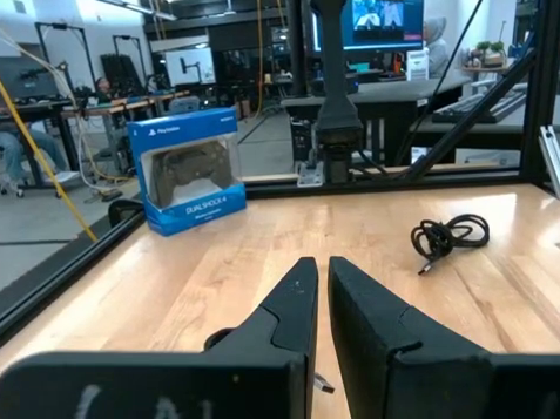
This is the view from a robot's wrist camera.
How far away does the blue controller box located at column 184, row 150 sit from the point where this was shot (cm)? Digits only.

62.5

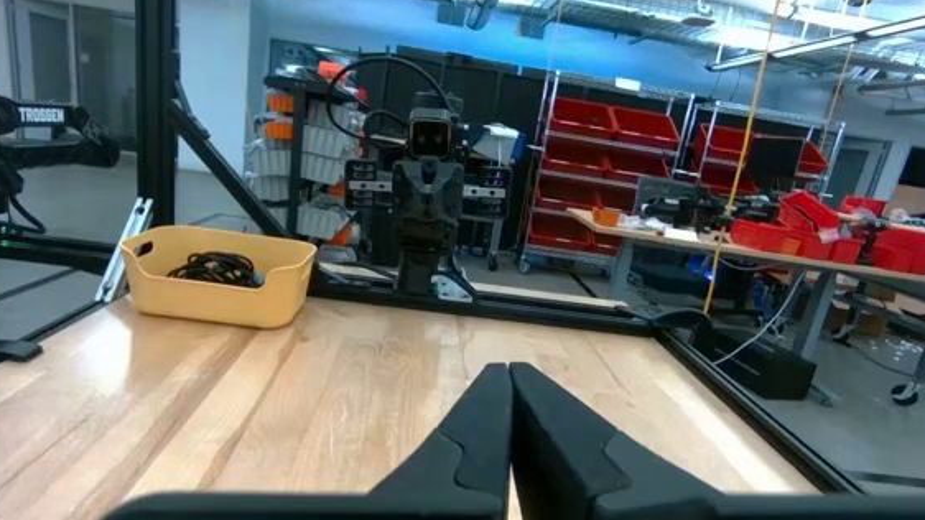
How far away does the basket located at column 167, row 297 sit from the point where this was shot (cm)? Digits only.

57.8

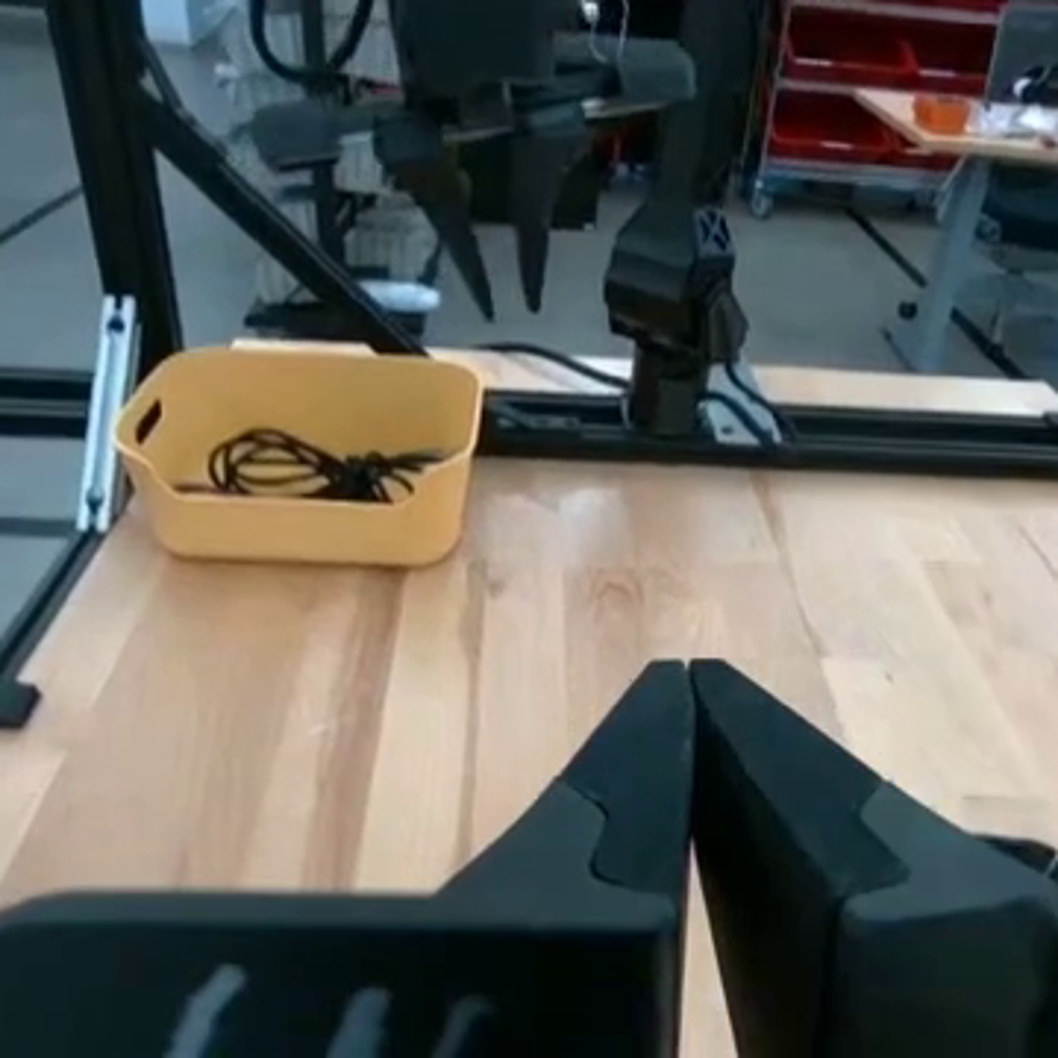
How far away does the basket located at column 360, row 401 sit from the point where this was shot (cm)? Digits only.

60.5

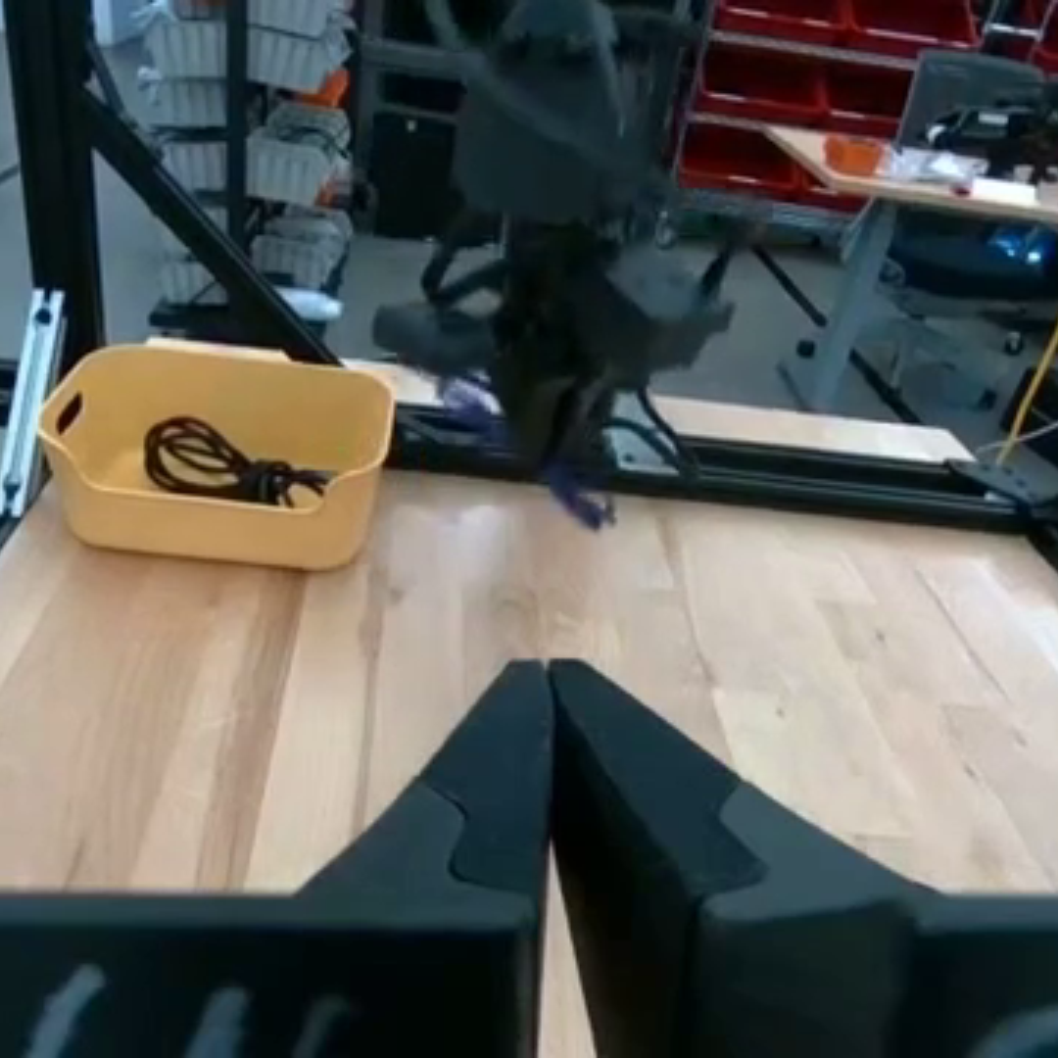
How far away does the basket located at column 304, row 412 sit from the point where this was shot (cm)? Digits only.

61.9

